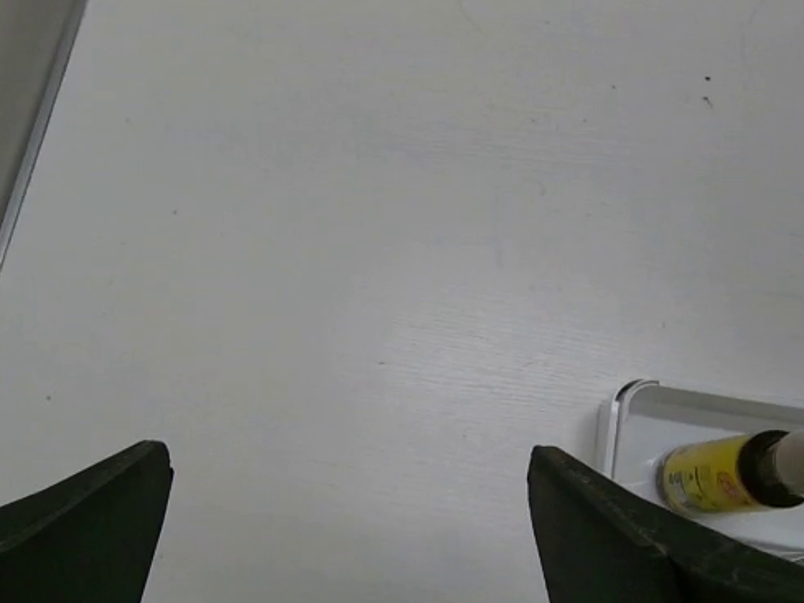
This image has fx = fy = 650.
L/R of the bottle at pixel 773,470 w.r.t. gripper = Right
